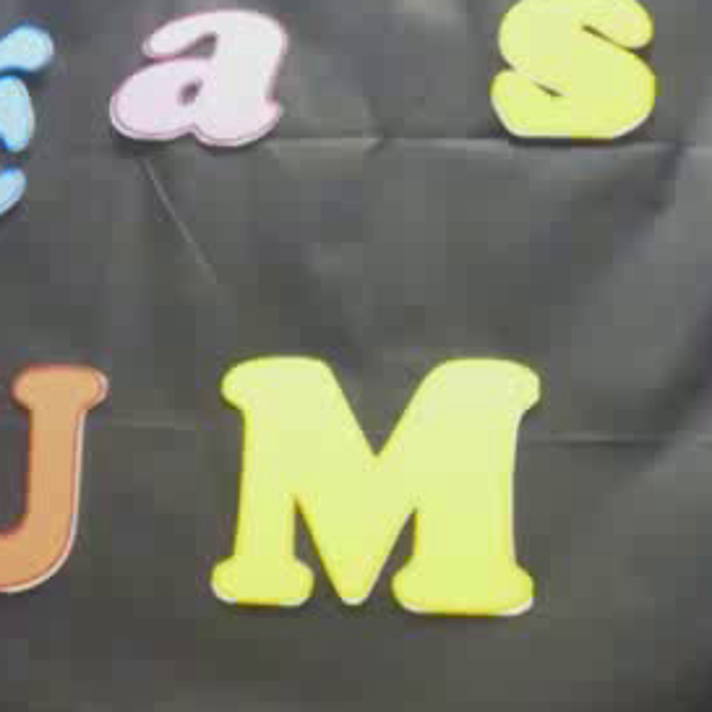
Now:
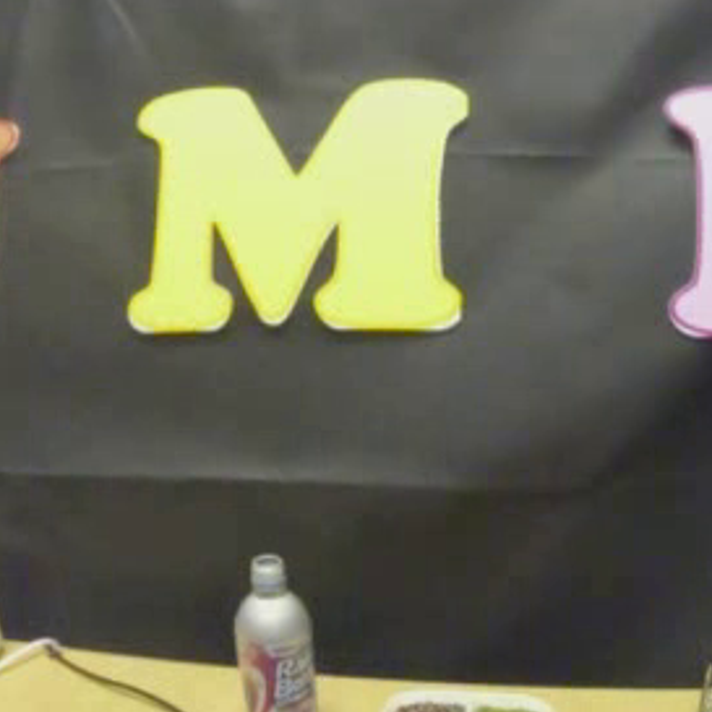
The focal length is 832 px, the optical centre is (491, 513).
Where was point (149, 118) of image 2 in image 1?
[233, 384]
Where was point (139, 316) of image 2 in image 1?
[223, 586]
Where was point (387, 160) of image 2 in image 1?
[463, 446]
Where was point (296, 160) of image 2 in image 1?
[375, 441]
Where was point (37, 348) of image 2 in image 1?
[123, 602]
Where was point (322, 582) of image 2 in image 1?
out of view
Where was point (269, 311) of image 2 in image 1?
[349, 591]
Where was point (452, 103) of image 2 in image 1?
[524, 385]
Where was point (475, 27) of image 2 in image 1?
[545, 300]
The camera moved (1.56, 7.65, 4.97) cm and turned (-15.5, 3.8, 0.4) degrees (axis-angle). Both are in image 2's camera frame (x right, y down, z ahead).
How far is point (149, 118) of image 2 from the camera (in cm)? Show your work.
In image 1: (233, 384)
Lens distortion: too large to triangulate
Estimated depth ≈ 66.0 cm
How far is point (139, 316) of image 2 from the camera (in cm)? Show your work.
In image 1: (223, 586)
Lens distortion: too large to triangulate
Estimated depth ≈ 70.6 cm
